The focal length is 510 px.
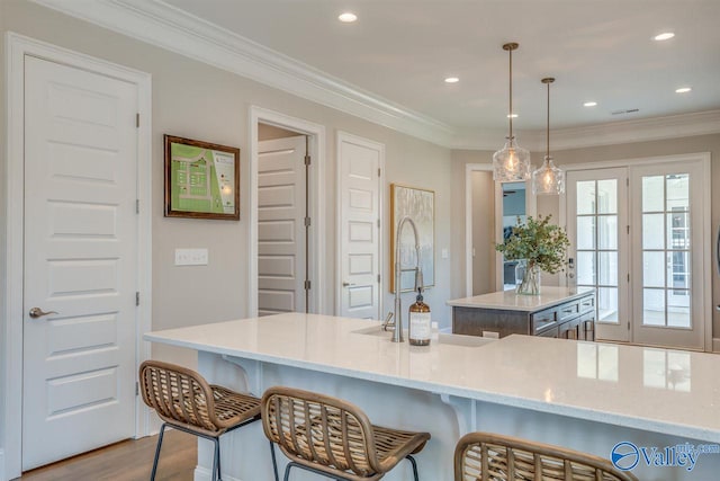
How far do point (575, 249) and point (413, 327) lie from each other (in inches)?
202

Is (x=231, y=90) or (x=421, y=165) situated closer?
(x=231, y=90)

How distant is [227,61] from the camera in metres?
3.64

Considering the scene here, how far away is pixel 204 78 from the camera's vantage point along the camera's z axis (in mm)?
3502

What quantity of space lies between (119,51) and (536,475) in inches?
120

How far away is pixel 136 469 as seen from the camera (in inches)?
105

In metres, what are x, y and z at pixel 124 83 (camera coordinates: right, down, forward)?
(-1.40, -0.93, 3.04)

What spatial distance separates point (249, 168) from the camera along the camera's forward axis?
12.6 ft

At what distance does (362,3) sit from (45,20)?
1721 millimetres

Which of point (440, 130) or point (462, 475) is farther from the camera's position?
point (440, 130)

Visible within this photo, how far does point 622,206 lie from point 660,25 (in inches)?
125

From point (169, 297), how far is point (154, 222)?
19.3 inches

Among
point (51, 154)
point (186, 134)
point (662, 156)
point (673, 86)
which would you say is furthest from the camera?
point (662, 156)

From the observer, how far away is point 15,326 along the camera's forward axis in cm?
256

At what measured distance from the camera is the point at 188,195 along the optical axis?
337cm

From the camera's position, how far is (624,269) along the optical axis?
20.2 ft

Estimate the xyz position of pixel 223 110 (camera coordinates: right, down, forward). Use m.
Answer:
(-0.97, -0.92, 3.63)

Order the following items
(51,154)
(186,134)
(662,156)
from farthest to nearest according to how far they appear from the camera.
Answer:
(662,156) → (186,134) → (51,154)

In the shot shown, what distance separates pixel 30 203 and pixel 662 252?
6.16m

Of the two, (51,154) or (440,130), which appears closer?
(51,154)

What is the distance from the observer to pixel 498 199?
724 centimetres

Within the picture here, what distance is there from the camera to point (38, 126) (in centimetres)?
265

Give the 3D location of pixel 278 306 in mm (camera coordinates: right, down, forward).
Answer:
(-745, 606, 4684)
